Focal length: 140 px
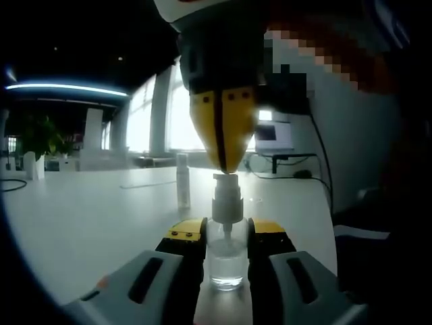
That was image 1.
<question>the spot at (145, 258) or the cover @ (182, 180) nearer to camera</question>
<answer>the spot at (145, 258)</answer>
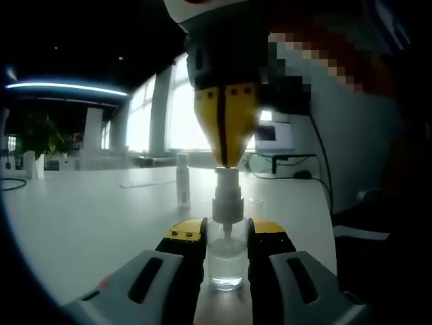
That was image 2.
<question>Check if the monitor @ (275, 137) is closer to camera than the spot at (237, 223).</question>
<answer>nope</answer>
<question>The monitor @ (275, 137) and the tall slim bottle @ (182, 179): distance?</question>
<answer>about 34.4 in</answer>
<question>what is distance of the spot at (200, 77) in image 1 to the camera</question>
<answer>about 3.7 in</answer>
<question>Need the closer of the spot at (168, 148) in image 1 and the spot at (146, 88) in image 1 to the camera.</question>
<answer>the spot at (168, 148) in image 1</answer>
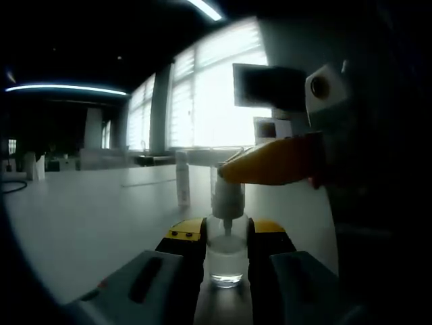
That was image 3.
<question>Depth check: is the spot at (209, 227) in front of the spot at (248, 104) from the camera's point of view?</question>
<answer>yep</answer>
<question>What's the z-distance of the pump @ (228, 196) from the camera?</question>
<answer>about 3.5 in</answer>
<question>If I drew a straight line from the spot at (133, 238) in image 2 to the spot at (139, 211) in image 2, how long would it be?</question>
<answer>about 4.3 in</answer>
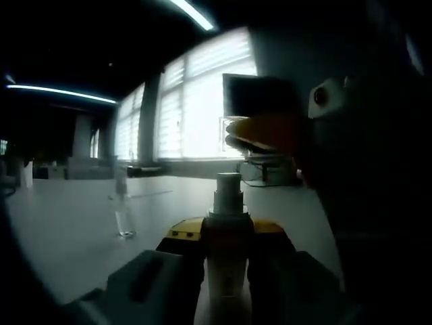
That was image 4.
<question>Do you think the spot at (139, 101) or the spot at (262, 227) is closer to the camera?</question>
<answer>the spot at (262, 227)</answer>
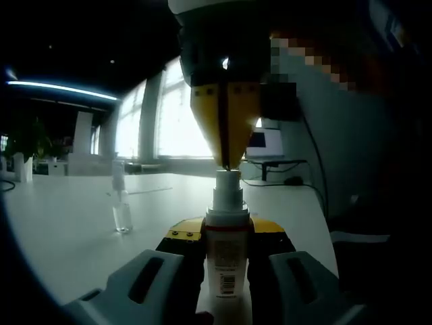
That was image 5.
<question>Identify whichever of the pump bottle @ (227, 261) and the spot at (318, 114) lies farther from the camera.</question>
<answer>the spot at (318, 114)</answer>
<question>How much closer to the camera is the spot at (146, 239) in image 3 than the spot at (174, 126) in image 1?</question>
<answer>91.0 in</answer>
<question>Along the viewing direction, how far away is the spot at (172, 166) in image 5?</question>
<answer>about 86.4 in</answer>
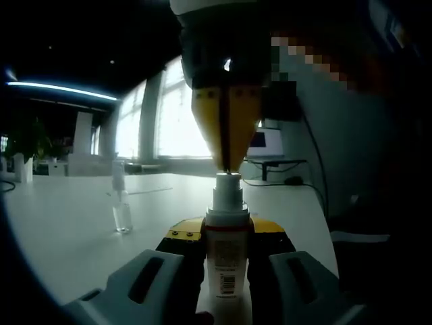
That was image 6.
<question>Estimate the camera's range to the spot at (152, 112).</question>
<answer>about 95.7 in</answer>
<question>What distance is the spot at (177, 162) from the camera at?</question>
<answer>about 84.0 in</answer>
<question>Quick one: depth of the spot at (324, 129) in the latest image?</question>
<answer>about 34.1 in</answer>
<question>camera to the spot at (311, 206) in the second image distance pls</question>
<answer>about 11.3 in</answer>
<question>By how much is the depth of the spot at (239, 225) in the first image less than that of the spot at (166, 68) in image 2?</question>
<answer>95.5 in</answer>
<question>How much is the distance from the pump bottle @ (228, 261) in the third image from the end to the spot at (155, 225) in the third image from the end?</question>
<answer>about 8.1 in</answer>
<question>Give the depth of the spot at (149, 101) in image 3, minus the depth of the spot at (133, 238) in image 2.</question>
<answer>99.0 in</answer>
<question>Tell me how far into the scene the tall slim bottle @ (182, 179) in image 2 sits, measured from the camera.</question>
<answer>about 12.4 in</answer>
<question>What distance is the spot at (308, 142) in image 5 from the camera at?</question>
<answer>about 40.5 in</answer>
